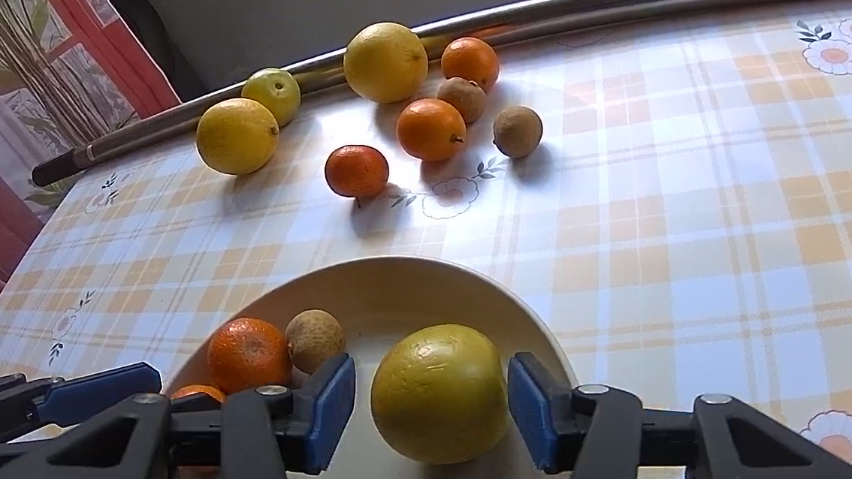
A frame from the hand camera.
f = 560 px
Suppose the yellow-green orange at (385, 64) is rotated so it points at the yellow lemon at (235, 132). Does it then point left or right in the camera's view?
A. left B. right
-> A
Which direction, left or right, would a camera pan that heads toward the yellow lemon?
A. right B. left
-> B
